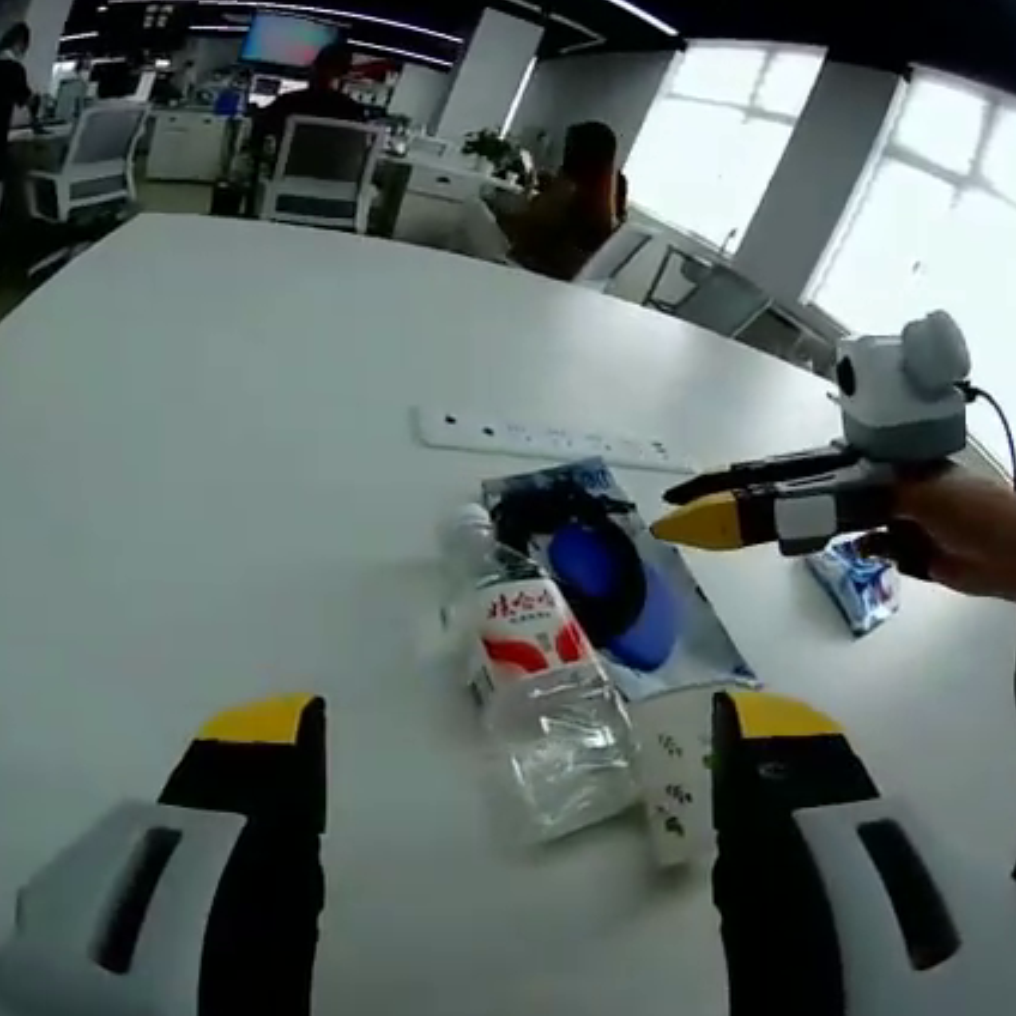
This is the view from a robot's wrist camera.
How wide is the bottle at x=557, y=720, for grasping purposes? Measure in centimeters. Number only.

5.5

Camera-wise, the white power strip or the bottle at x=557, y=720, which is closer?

bottle

